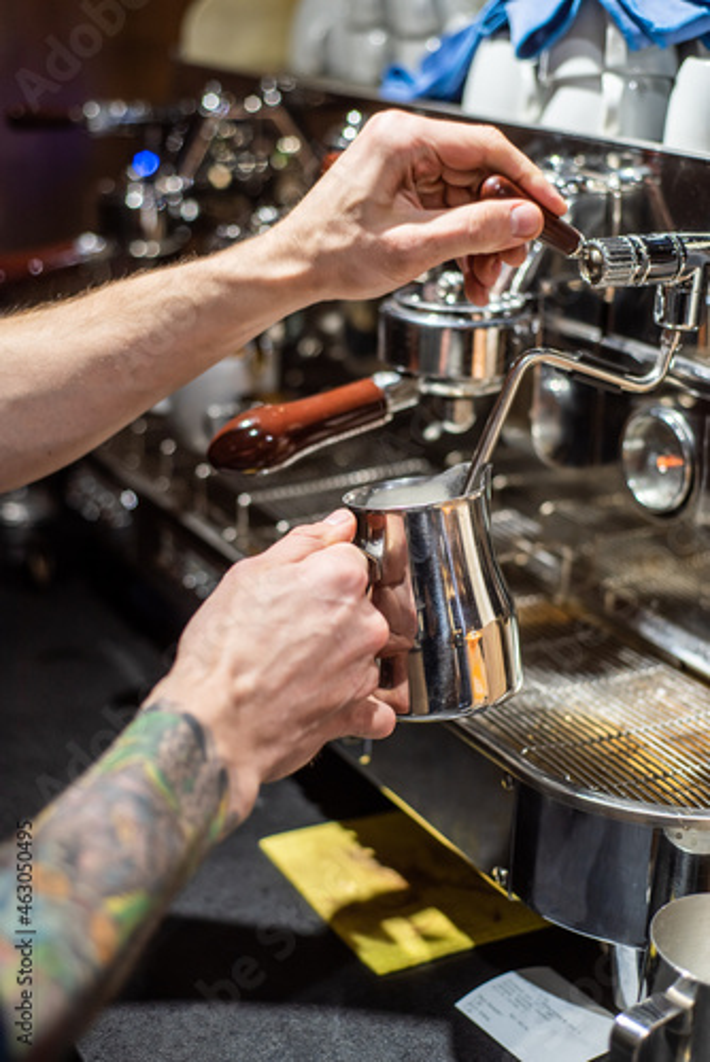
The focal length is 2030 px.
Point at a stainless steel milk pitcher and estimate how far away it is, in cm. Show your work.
Position in the image: (438, 593)
Endpoints: (415, 478), (464, 714)
Size in pixels = √((464 − 415)² + (714 − 478)²) = 241 px
Physical size ≈ 10.9 cm
Depth = focal length × physical size ÷ size in pixels = 2030 × 10.9 ÷ 241 = 91.8 cm
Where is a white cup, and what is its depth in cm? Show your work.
Position in the image: (500, 83)
Endpoints: (481, 41), (519, 122)
Size in pixels = √((519 − 481)² + (122 − 41)²) = 89 px
Physical size ≈ 5.3 cm
Depth = focal length × physical size ÷ size in pixels = 2030 × 5.3 ÷ 89 = 120.9 cm
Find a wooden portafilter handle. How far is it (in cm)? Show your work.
Position in the image: (296, 427)
Endpoints: (207, 455), (385, 398)
Size in pixels = √((385 − 207)² + (455 − 398)²) = 187 px
Physical size ≈ 9.4 cm
Depth = focal length × physical size ÷ size in pixels = 2030 × 9.4 ÷ 187 = 102.0 cm
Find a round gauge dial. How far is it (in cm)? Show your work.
Position in the image: (660, 459)
Endpoints: (655, 406), (664, 515)
Size in pixels = √((664 − 655)² + (515 − 406)²) = 109 px
Physical size ≈ 5.9 cm
Depth = focal length × physical size ÷ size in pixels = 2030 × 5.9 ÷ 109 = 109.9 cm
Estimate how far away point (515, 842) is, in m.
0.99
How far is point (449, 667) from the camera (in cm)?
92.4
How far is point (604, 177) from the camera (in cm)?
108.5
